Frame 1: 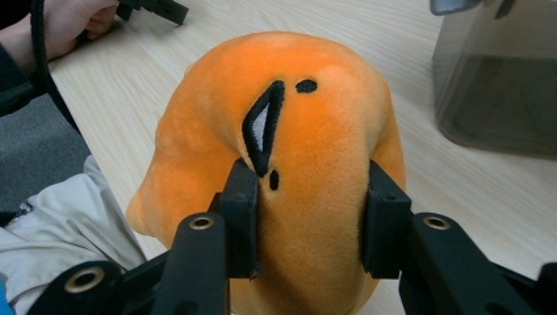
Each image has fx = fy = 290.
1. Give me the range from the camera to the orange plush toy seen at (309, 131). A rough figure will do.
3 inches
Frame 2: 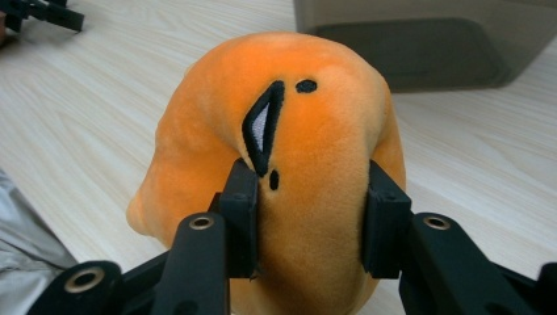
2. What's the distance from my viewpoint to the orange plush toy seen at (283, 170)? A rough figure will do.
3 inches
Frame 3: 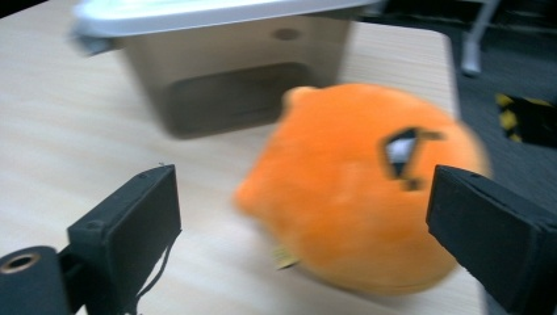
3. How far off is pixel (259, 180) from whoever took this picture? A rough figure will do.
7 inches
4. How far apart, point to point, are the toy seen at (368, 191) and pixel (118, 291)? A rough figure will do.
4 inches
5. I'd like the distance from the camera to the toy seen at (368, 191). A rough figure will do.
5 inches
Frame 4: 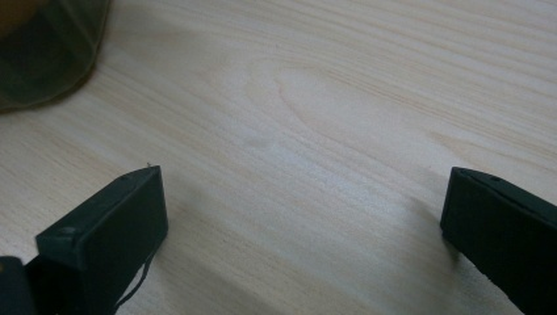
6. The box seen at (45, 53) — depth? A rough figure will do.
5 inches
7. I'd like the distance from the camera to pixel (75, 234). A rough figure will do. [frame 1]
10 inches
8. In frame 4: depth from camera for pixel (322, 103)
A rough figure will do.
5 inches
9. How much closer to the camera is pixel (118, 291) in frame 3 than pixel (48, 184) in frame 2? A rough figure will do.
7 inches
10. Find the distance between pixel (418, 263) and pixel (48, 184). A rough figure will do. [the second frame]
11 inches
